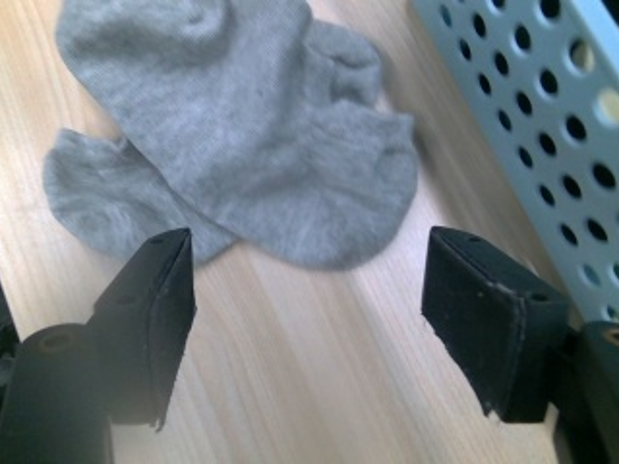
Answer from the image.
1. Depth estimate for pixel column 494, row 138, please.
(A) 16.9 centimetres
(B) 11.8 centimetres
(A)
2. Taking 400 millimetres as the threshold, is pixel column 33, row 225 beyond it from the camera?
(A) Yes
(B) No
(B)
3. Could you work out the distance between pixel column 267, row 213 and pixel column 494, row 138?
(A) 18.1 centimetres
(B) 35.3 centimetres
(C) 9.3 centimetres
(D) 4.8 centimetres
(C)
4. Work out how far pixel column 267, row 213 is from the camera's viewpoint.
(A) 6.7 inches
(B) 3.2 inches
(A)
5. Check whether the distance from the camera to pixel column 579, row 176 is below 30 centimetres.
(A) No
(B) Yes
(B)
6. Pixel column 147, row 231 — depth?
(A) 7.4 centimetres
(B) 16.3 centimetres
(B)
